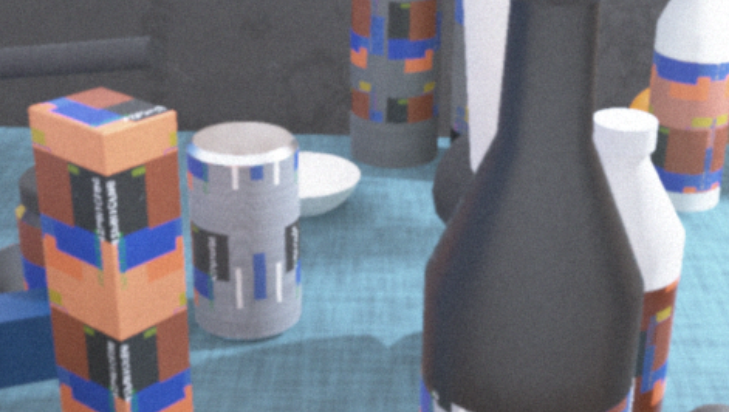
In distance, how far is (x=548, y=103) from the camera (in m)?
0.37

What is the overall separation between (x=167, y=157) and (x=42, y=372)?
23.1cm

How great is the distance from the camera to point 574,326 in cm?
37.6

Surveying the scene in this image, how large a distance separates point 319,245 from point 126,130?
378 millimetres

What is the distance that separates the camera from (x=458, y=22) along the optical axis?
36.94 inches

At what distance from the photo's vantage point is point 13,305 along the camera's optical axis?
68.9 cm

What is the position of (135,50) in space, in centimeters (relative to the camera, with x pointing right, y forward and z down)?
(-15.5, 82.2, -10.5)

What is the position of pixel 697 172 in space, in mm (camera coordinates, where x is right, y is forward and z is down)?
(258, 913, -26)

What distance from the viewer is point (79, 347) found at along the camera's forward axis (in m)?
0.55

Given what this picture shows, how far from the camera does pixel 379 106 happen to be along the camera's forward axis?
38.69 inches

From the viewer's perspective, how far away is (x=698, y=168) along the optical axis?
91.2 centimetres

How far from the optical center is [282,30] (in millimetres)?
1350

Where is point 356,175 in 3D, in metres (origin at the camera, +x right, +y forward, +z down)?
(-0.006, 0.915, -0.023)

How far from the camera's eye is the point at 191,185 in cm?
70.9
